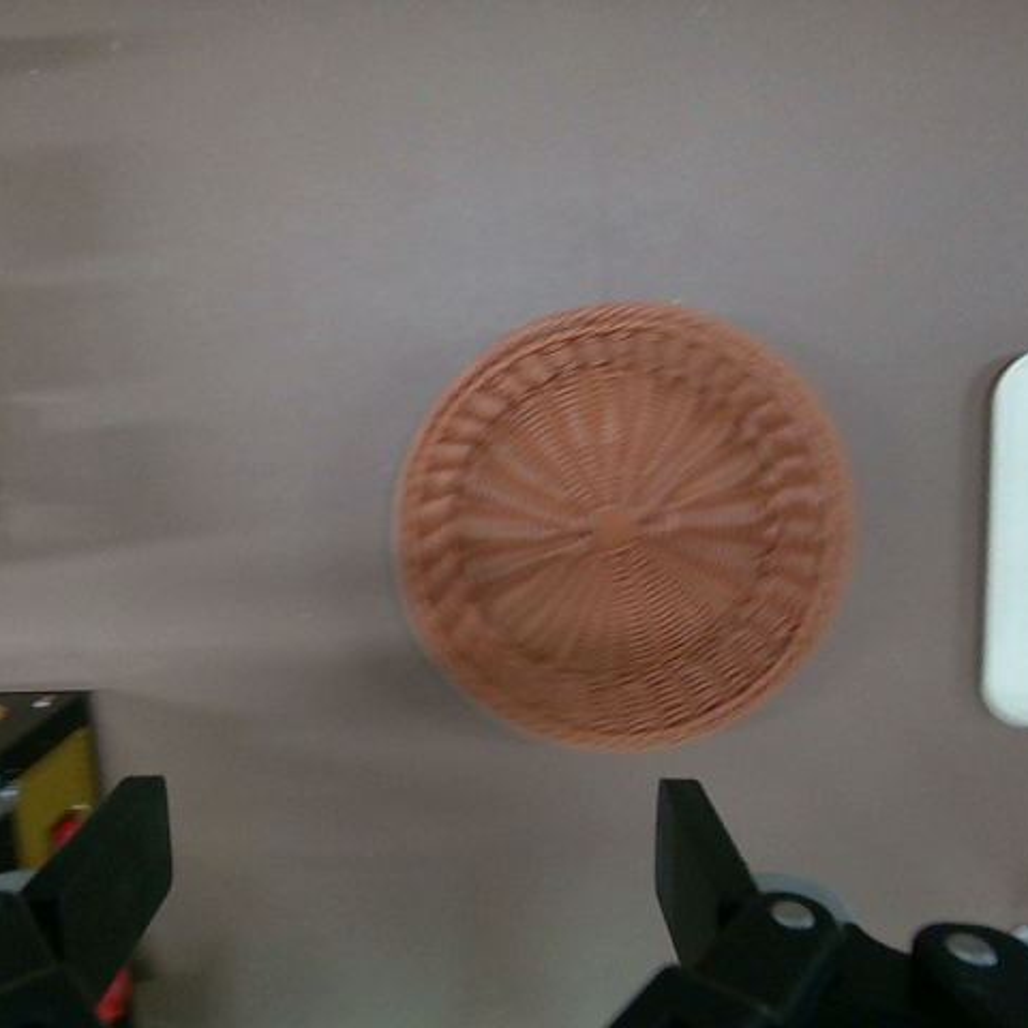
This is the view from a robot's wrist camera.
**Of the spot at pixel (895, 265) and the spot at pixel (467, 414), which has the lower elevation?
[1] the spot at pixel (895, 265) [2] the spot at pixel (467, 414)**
[1]

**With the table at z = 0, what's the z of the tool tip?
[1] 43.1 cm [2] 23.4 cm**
[1]

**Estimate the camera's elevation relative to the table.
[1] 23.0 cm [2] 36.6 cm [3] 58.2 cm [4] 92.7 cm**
[3]

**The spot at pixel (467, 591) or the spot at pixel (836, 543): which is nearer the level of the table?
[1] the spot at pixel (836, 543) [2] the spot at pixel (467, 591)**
[2]

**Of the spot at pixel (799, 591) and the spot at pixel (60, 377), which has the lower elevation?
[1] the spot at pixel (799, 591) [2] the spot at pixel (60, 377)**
[2]

